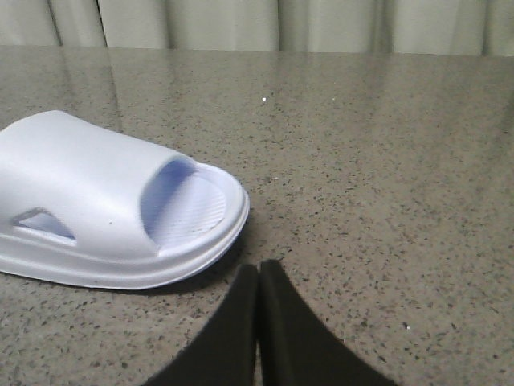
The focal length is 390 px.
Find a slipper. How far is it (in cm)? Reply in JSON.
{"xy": [113, 209], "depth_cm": 17.7}
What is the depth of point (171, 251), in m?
0.178
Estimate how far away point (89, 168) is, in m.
0.190
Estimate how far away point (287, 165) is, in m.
0.296
